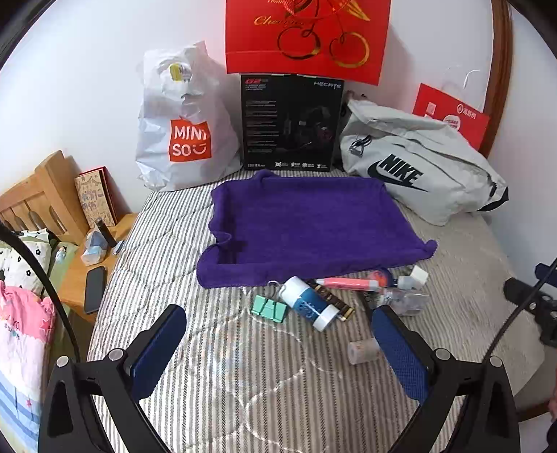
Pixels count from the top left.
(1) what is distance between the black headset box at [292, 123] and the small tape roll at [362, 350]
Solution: about 43.3 centimeters
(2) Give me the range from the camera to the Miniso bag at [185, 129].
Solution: about 36.0 centimeters
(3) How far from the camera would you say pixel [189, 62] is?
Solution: about 28.4 centimeters
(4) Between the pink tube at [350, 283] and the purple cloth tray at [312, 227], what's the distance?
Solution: about 13.1 centimeters
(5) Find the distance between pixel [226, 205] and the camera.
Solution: about 38.7 centimeters
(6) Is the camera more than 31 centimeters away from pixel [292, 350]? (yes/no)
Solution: no
